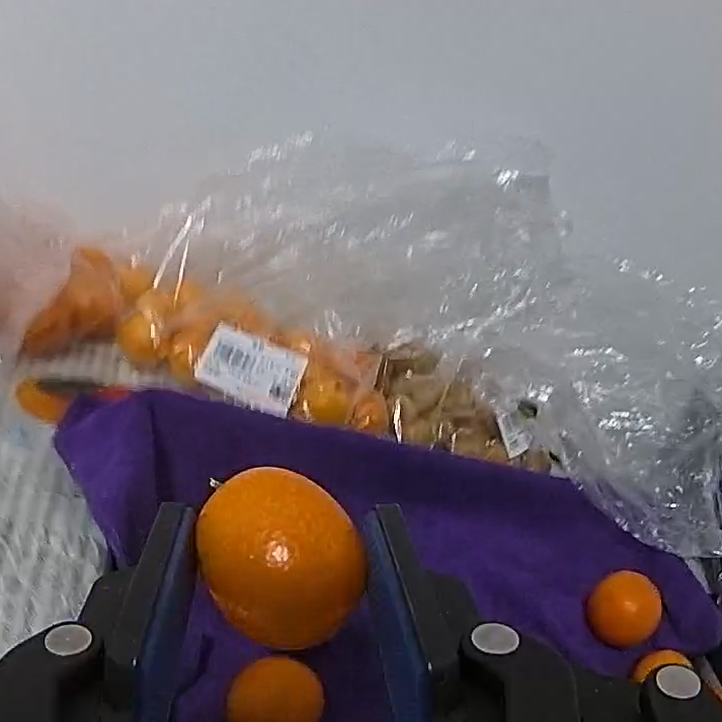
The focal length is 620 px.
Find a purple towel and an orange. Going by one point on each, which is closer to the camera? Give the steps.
Purple towel: at (491, 522), depth ≈ 33.3 cm
Orange: at (283, 555), depth ≈ 10.9 cm
Compare the depths: 10.9 < 33.3
Closer to the camera: orange
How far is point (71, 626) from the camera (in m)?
0.081
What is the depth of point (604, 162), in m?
0.448
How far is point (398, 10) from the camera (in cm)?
37.5
